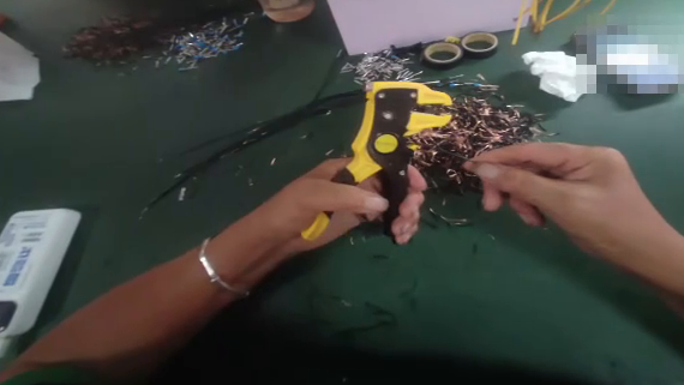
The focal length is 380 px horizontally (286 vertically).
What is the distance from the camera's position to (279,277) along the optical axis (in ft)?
1.26

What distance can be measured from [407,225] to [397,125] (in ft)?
0.34

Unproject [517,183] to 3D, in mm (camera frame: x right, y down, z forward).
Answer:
(112, -8, 244)

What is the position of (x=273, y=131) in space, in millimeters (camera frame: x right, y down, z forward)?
(-84, -98, 456)

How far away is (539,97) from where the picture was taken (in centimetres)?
38.9

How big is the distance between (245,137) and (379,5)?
0.26m

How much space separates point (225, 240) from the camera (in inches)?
12.79

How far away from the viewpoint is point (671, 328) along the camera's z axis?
1.023 feet

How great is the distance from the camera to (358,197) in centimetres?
27.5

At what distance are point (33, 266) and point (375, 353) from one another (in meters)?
0.35

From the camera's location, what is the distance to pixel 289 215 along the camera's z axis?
0.29 metres

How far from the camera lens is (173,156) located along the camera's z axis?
477mm

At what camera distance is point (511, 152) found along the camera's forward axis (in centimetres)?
25.6

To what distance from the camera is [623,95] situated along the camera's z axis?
1.226ft

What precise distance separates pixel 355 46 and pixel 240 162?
0.781ft

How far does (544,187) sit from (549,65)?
0.24 m

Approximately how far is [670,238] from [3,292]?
55.9 cm

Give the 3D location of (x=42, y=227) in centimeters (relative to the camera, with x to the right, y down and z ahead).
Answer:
(-32.0, 4.5, 44.7)
